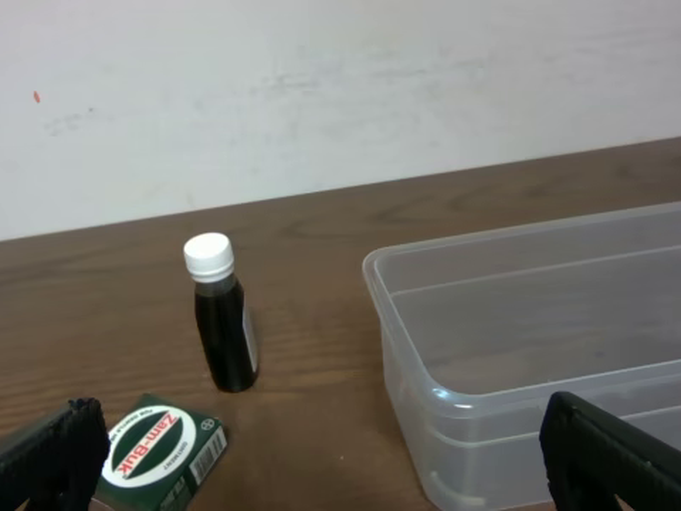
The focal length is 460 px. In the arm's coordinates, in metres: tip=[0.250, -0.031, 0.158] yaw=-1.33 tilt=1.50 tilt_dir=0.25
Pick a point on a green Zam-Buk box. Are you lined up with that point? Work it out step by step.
Green Zam-Buk box: pixel (169, 442)
Going straight down, the gripper lands: below the picture
Error right in the picture ≈ -0.098 m
Error up in the picture ≈ 0.118 m
Picture right, in the arm's axes = (cos(yaw), sin(yaw)) = (cos(-1.33), sin(-1.33)) = (0.238, -0.971)
Picture up, in the arm's axes = (-sin(yaw), cos(yaw)) = (0.971, 0.238)
Move = error right · picture right + error up · picture up = -0.098 · (0.238, -0.971) + 0.118 · (0.971, 0.238) = (0.091, 0.123) m
Target = tip + move = (0.250, -0.031) + (0.091, 0.123) = (0.341, 0.092) m
Length of the move = √(0.091² + 0.123²) = 0.153 m
Lined up (within 0.02 m)? 0.153 ≥ 0.02, so no
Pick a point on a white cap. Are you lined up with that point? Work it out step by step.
White cap: pixel (206, 249)
Going straight down, the gripper lands: below the picture
Error right in the picture ≈ -0.073 m
Error up in the picture ≈ 0.194 m
Picture right, in the arm's axes = (cos(yaw), sin(yaw)) = (cos(-1.33), sin(-1.33)) = (0.238, -0.971)
Picture up, in the arm's axes = (-sin(yaw), cos(yaw)) = (0.971, 0.238)
Move = error right · picture right + error up · picture up = -0.073 · (0.238, -0.971) + 0.194 · (0.971, 0.238) = (0.171, 0.117) m
Target = tip + move = (0.250, -0.031) + (0.171, 0.117) = (0.421, 0.086) m
Length of the move = √(0.171² + 0.117²) = 0.207 m
Lined up (within 0.02 m)? 0.207 ≥ 0.02, so no
